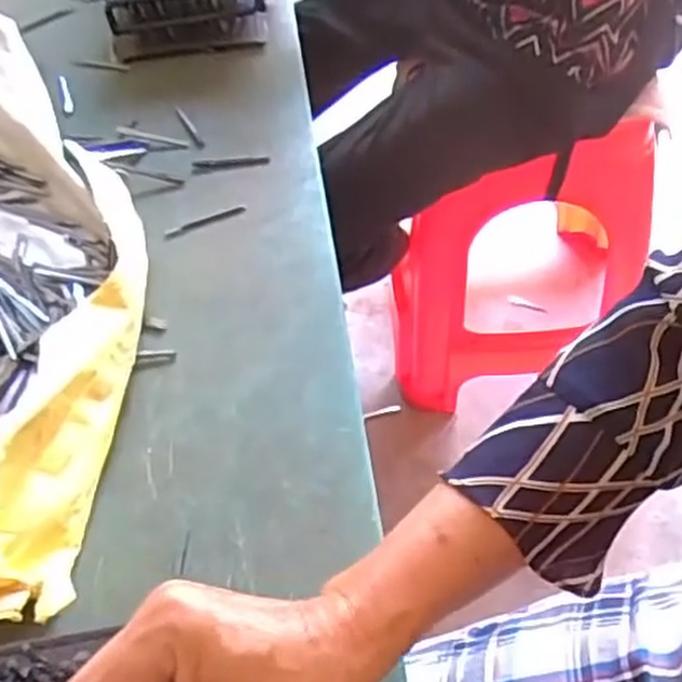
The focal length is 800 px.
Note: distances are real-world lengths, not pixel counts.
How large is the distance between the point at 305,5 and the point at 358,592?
0.921m

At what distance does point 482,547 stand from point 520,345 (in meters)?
0.855

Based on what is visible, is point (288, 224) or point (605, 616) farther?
point (288, 224)

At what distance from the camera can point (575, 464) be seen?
1.095 ft

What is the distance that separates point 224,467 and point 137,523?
61 mm

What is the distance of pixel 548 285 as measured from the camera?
147.0 cm

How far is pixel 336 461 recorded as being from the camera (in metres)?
0.509

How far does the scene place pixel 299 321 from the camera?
0.587 meters

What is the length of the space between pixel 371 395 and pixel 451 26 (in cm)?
62.3

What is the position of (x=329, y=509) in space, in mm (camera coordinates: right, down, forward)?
(-6, 104, 488)

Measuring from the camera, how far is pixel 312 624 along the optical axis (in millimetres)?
307

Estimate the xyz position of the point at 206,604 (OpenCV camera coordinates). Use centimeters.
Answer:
(-4.8, 9.7, 29.7)

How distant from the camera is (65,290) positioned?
617mm

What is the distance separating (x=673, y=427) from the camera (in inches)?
13.41

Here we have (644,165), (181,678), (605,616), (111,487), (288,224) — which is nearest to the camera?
(181,678)

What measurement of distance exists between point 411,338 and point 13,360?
30.52 inches

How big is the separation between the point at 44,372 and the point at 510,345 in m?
0.764

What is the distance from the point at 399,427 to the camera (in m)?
1.269

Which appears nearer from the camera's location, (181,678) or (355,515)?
(181,678)

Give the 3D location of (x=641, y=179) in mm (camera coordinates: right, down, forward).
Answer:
(401, -215, 1029)

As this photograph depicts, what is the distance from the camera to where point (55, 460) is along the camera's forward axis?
0.500 metres

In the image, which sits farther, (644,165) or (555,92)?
(644,165)

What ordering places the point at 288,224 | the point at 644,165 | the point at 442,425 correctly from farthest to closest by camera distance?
the point at 442,425, the point at 644,165, the point at 288,224
